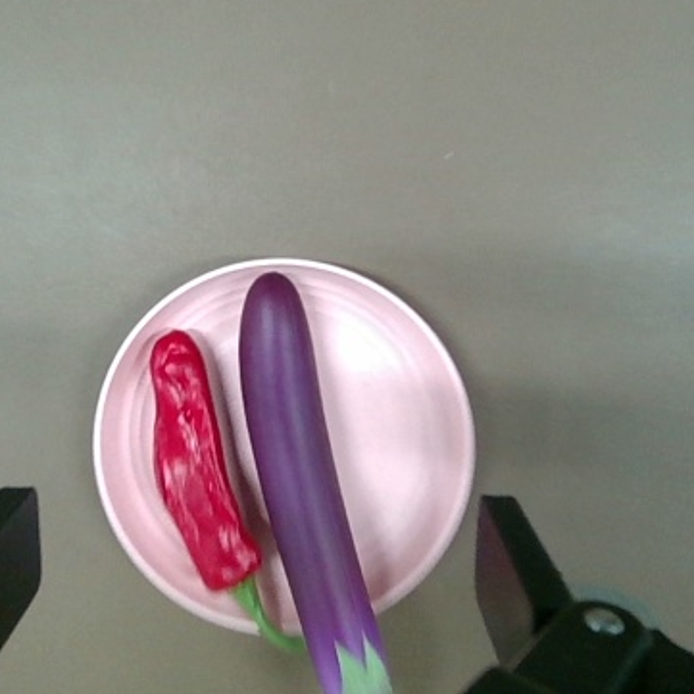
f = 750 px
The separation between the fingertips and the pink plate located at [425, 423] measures 10 inches.
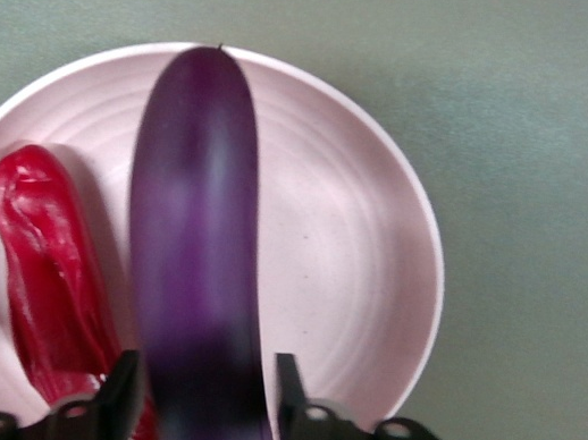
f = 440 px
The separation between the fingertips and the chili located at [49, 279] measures 3 inches.
